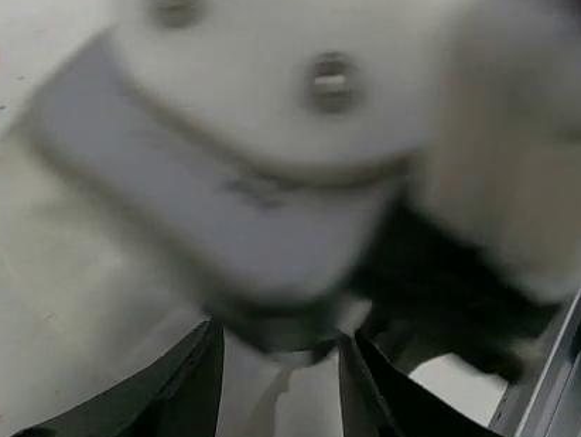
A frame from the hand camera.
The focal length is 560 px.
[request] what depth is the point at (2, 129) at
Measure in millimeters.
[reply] 184 mm
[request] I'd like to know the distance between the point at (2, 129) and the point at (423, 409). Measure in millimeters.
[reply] 163 mm
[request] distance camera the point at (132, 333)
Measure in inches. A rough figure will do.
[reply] 7 in
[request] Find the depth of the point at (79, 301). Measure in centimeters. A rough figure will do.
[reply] 18 cm
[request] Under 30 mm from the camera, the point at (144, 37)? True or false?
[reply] false
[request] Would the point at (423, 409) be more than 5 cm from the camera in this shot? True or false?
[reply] true
